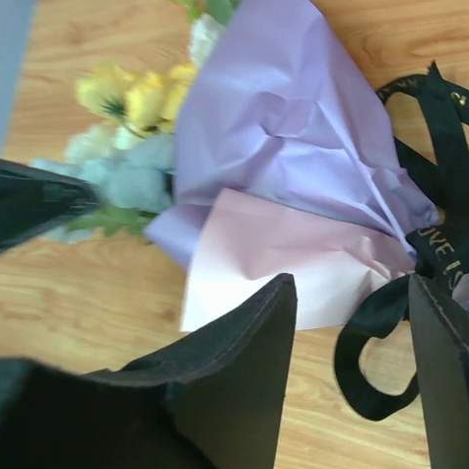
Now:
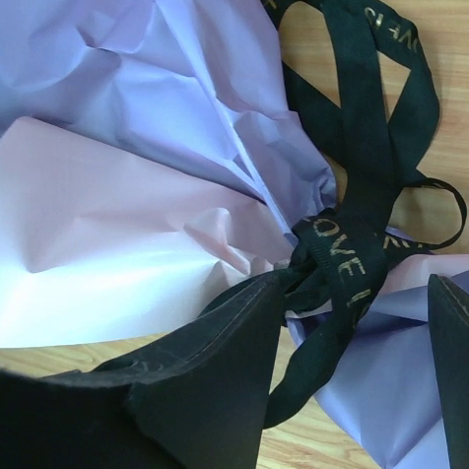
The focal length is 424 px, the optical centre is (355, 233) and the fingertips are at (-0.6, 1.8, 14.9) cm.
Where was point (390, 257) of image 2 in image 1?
out of view
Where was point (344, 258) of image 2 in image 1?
[449, 262]
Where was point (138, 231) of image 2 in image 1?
[312, 252]
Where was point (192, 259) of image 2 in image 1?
[351, 269]
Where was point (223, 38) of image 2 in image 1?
[355, 123]
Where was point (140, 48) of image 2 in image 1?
[303, 133]
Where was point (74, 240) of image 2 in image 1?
[269, 261]
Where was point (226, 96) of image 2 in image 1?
[362, 159]
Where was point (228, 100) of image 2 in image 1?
[364, 161]
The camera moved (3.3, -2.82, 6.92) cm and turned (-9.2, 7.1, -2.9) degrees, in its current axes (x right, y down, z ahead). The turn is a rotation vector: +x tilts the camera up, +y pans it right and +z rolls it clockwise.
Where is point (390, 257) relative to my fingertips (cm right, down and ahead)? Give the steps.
Same point in image 1: out of view, so can't triangulate
Depth ≈ 16.5 cm
Right of the camera = (x - centre x) * depth / focal length = (390 - 355) * 16.5 / 424 = 1.4 cm
Down from the camera = (y - centre y) * depth / focal length = (257 - 233) * 16.5 / 424 = 0.9 cm
Offset = (right, down, depth) - fingertips = (1.4, 0.9, 16.5) - (-0.6, 1.8, 14.9) = (2.0, -0.9, 1.6) cm
If I closed now, would that point be between the fingertips? no
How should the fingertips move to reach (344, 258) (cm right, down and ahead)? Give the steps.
Same point in image 1: (449, 262)
Lens distortion: small
Without the rotation = (449, 262) rotated by (9.2, -7.1, 2.9) degrees = (395, 197)
Disparity in y = 197 - 258 = -61 px
Pixels from centre = 197 - 233 = -36 px
Depth = (focal length * move down - pixels from centre * move ahead) / disparity = (424 * (-2.82) - (-36) * 6.92) / (-61) = (-1195.68 - (-249.12)) / (-61) = -946.56 / (-61) = 15.5 cm
Right of the camera = (x - centre x) * depth / focal length = (344 - 355) * 15.5 / 424 = -0.4 cm
Down from the camera = (y - centre y) * depth / focal length = (258 - 233) * 15.5 / 424 = 0.9 cm
Offset = (right, down, depth) - fingertips = (-0.4, 0.9, 15.5) - (-0.6, 1.8, 14.9) = (0.2, -0.9, 0.6) cm
If I closed now, would that point be between the fingertips? maybe
